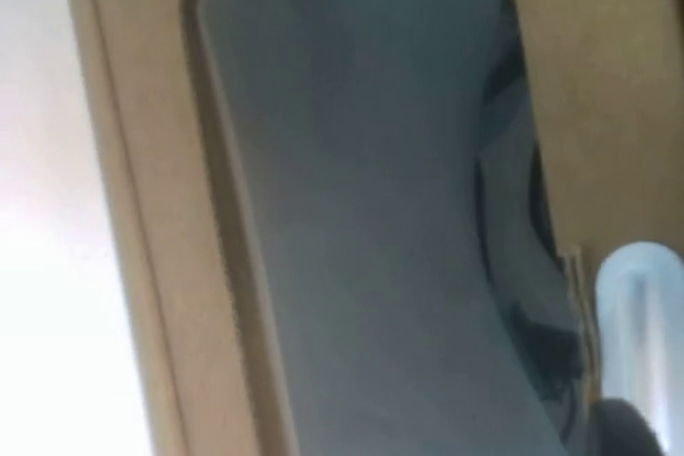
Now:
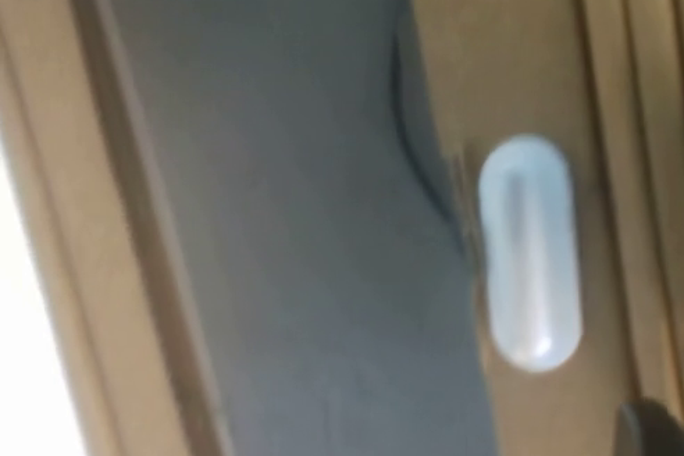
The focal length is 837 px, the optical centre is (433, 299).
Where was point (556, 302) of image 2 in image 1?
[676, 403]
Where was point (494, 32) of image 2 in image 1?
[619, 145]
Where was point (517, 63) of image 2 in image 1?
[641, 173]
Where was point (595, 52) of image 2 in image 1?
out of view
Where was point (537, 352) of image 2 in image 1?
hidden
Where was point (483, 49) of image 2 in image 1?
[607, 160]
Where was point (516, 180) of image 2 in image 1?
[639, 283]
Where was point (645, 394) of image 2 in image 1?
out of view
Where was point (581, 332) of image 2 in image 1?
out of view
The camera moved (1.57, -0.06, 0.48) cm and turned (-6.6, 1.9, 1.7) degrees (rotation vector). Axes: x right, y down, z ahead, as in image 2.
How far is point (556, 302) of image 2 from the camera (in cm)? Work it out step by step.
In image 1: (676, 403)
Lens distortion: small
With the camera's turn undone = (676, 403) rotated by (6.6, -1.9, -1.7) degrees = (646, 299)
Disparity in x = 646 - 556 = 90 px
Pixels from centre = 646 - 433 = 213 px
Depth = (focal length * move right - pixels from centre * move ahead) / disparity = (837 * 1.57 - 213 * 0.48) / 90 = (1314.09 - 102.24) / 90 = 1211.85 / 90 = 13.5 cm
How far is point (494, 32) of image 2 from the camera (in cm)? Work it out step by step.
In image 1: (619, 145)
Lens distortion: small
With the camera's turn undone = (619, 145) rotated by (6.6, -1.9, -1.7) degrees = (589, 39)
Disparity in x = 589 - 494 = 95 px
Pixels from centre = 589 - 433 = 156 px
Depth = (focal length * move right - pixels from centre * move ahead) / disparity = (837 * 1.57 - 156 * 0.48) / 95 = (1314.09 - 74.88) / 95 = 1239.21 / 95 = 13.0 cm
